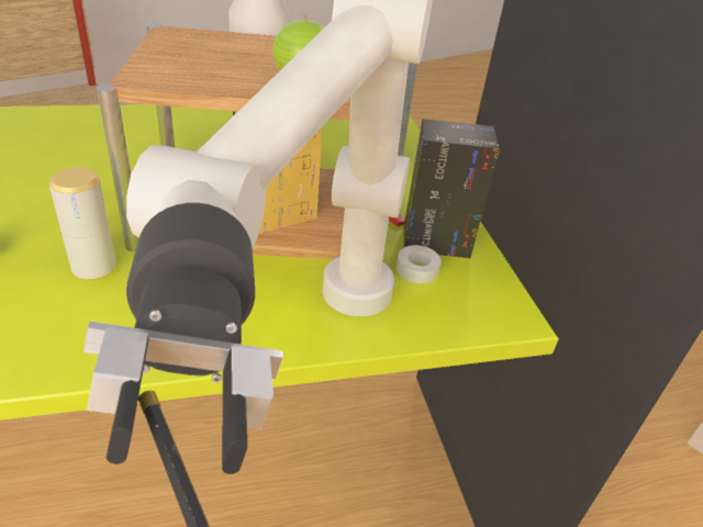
Report the point-to-point distance between the box near (449, 186) and the point at (371, 209).
[a] 17.0 cm
[b] 36.3 cm
[c] 77.6 cm

a

I want to know how far the point at (315, 123) is from the camera.
[a] 45.1 cm
[b] 10.0 cm
[c] 21.3 cm

a

depth check: the box near (449, 186) vs the point at (371, 209), which is farther
[a] the point at (371, 209)
[b] the box near (449, 186)

b

Work out which of the can near (84, 222) and the point at (202, 112) is closer to the camera.
[a] the point at (202, 112)
[b] the can near (84, 222)

b

